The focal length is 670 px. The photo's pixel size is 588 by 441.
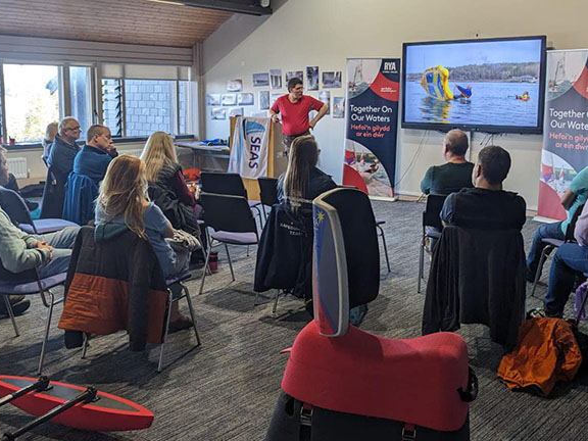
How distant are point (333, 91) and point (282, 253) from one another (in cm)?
620

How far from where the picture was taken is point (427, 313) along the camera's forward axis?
3666 millimetres

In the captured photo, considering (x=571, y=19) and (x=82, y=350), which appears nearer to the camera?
(x=82, y=350)

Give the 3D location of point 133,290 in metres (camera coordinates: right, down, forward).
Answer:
(-0.81, 0.35, 3.35)

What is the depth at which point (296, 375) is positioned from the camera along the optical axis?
206 cm

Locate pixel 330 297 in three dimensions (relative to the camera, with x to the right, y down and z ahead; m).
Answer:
(0.10, 0.22, 1.87)

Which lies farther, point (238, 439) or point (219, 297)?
point (219, 297)

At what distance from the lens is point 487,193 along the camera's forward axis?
347 centimetres

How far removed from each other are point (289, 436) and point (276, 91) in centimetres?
915

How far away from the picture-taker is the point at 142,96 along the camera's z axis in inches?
457

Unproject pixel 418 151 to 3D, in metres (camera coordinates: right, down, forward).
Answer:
(1.72, -0.95, 9.19)

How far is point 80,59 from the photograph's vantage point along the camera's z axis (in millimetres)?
10375

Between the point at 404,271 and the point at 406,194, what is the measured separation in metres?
3.89

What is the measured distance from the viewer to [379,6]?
30.6ft

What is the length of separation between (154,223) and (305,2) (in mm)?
7515

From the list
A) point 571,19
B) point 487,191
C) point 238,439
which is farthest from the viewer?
point 571,19

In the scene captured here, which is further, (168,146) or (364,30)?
(364,30)

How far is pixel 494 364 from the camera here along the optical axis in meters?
3.73

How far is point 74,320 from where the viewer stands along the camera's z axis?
135 inches

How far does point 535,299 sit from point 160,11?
760 centimetres

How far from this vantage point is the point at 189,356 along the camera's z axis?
3840 mm

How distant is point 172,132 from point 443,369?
35.0 ft

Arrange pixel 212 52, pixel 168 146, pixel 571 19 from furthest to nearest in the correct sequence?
1. pixel 212 52
2. pixel 571 19
3. pixel 168 146
